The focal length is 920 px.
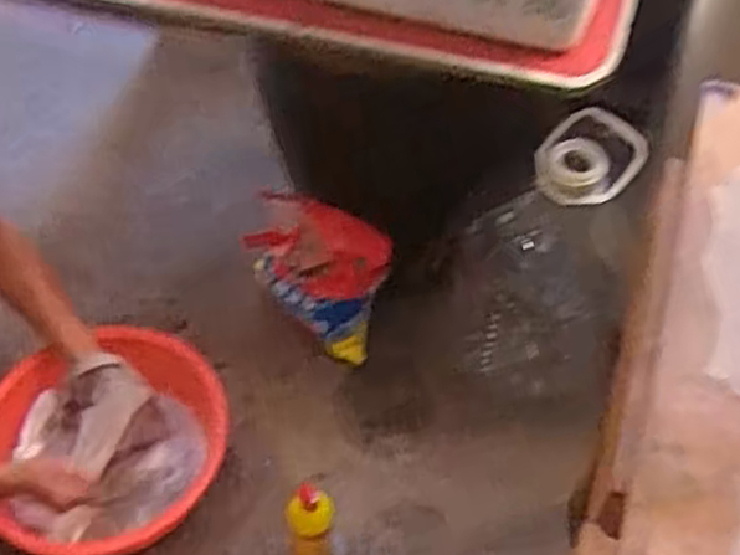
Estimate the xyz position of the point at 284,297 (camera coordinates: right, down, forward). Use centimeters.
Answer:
(-15.1, 3.5, 163.3)

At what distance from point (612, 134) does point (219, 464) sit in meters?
0.771

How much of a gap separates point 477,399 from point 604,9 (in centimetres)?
66.4

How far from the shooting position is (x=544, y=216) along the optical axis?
1324 millimetres

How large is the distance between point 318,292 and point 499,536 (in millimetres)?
499

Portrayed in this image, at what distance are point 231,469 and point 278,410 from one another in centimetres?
21.2

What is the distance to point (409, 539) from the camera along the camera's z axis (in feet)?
4.680

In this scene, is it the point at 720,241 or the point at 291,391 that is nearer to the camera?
the point at 720,241

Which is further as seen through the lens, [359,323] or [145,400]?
[359,323]

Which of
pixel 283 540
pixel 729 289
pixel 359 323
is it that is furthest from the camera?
pixel 359 323

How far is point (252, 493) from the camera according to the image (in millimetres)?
1443

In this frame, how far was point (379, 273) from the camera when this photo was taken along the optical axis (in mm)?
1548

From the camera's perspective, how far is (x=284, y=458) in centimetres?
154.6

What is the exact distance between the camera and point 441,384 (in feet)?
5.317

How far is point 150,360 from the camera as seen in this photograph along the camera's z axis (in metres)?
1.439

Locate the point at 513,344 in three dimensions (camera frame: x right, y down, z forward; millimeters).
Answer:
(242, 113, 1585)

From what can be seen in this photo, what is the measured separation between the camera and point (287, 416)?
1.628 meters

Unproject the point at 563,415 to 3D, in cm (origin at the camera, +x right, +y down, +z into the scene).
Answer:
(31.8, 22.8, 155.5)

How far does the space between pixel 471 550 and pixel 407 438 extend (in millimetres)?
230

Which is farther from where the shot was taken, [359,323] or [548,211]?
[359,323]

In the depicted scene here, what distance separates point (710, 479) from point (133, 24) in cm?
172.2

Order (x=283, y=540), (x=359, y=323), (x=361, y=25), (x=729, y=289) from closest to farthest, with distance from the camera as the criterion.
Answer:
(x=729, y=289)
(x=361, y=25)
(x=283, y=540)
(x=359, y=323)

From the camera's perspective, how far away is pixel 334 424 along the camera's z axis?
5.282 feet
